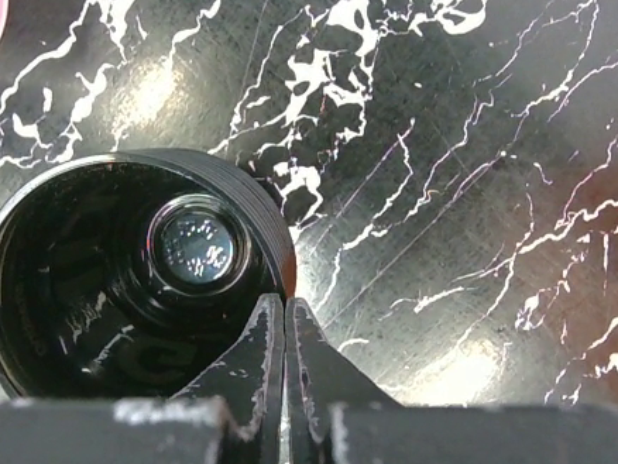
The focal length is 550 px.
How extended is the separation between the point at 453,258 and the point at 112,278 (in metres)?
0.172

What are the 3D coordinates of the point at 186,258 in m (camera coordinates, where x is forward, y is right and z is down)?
(0.239, -0.053, 0.012)

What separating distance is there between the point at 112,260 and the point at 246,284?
0.057 m

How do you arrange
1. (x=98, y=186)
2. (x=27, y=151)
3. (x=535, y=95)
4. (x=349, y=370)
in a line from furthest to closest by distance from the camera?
(x=27, y=151)
(x=535, y=95)
(x=98, y=186)
(x=349, y=370)

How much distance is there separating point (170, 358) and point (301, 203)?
0.118 meters

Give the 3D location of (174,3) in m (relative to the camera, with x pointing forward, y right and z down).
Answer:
(0.275, -0.068, -0.115)

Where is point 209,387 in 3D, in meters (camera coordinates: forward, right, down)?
(0.085, -0.015, 0.024)

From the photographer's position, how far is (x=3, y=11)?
27.8cm

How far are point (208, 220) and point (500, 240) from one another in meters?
0.150

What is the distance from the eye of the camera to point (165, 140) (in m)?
0.288

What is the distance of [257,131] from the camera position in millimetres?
284

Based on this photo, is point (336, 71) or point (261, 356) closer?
point (261, 356)

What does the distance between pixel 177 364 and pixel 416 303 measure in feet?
0.471

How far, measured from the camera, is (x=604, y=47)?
26.7 centimetres

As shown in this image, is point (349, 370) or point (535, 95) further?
point (535, 95)

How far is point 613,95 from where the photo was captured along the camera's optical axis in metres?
0.271

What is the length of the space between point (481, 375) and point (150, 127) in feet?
0.729

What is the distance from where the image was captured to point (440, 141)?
28.0 cm

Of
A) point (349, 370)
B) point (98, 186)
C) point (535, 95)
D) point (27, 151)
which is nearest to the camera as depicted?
point (349, 370)

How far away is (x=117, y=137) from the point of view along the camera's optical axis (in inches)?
11.39

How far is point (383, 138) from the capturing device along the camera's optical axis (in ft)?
0.924

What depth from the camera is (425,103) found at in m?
0.277
